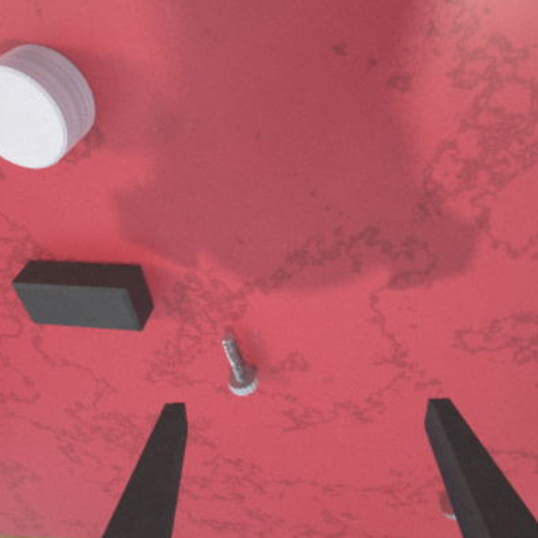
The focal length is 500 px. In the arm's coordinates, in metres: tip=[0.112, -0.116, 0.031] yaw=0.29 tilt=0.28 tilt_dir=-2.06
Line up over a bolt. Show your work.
Bolt: pixel (240, 374)
Spot straight below the gripper: (327, 265)
Offset right in the picture ≈ -0.036 m
Offset up in the picture ≈ -0.064 m
Picture right, in the arm's axes = (cos(yaw), sin(yaw)) = (cos(0.29), sin(0.29)) = (0.958, 0.286)
Picture up, in the arm's axes = (-sin(yaw), cos(yaw)) = (-0.286, 0.958)
Move = offset right · picture right + offset up · picture up = -0.036 · (0.958, 0.286) + (-0.064) · (-0.286, 0.958) = (-0.016, -0.072) m
Target = tip + move = (0.112, -0.116) + (-0.016, -0.072) = (0.096, -0.188) m
Distance to move = √((-0.016)² + (-0.072)²) = 0.074 m
Lined up before moving (within 0.02 m)? 0.074 ≥ 0.02, so no
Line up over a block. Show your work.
Block: pixel (85, 294)
Spot straight below the gripper: (327, 265)
Offset right in the picture ≈ -0.097 m
Offset up in the picture ≈ -0.015 m
Picture right, in the arm's axes = (cos(yaw), sin(yaw)) = (cos(0.29), sin(0.29)) = (0.958, 0.286)
Picture up, in the arm's axes = (-sin(yaw), cos(yaw)) = (-0.286, 0.958)
Move = offset right · picture right + offset up · picture up = -0.097 · (0.958, 0.286) + (-0.015) · (-0.286, 0.958) = (-0.089, -0.042) m
Target = tip + move = (0.112, -0.116) + (-0.089, -0.042) = (0.023, -0.158) m
Distance to move = √((-0.089)² + (-0.042)²) = 0.098 m
Lined up before moving (within 0.02 m)? 0.098 ≥ 0.02, so no
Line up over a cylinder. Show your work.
Cylinder: pixel (30, 105)
Spot straight below the gripper: (327, 265)
Offset right in the picture ≈ -0.091 m
Offset up in the picture ≈ 0.068 m
Picture right, in the arm's axes = (cos(yaw), sin(yaw)) = (cos(0.29), sin(0.29)) = (0.958, 0.286)
Picture up, in the arm's axes = (-sin(yaw), cos(yaw)) = (-0.286, 0.958)
Move = offset right · picture right + offset up · picture up = -0.091 · (0.958, 0.286) + 0.068 · (-0.286, 0.958) = (-0.107, 0.039) m
Target = tip + move = (0.112, -0.116) + (-0.107, 0.039) = (0.005, -0.077) m
Distance to move = √((-0.107)² + 0.039²) = 0.114 m
Lined up before moving (within 0.02 m)? 0.114 ≥ 0.02, so no
